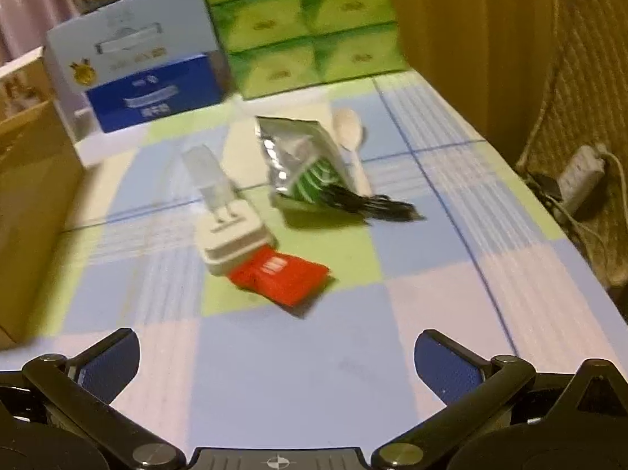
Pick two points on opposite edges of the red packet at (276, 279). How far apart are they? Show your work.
Actual size ~ 3.9 cm
Edge pixels: (268, 299), (288, 254)
Size in the image = sqrt((288 - 268)**2 + (299 - 254)**2) = 49 px
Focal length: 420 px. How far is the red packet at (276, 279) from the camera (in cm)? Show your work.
Distance from the camera = focal length * actual size / size in the image = 420 * 3.9 / 49 = 33.4 cm
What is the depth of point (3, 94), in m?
0.589
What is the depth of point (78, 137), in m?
0.713
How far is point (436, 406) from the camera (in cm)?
22.6
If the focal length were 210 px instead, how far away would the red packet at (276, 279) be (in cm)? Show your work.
Distance from the camera = focal length * actual size / size in the image = 210 * 3.9 / 49 = 16.7 cm
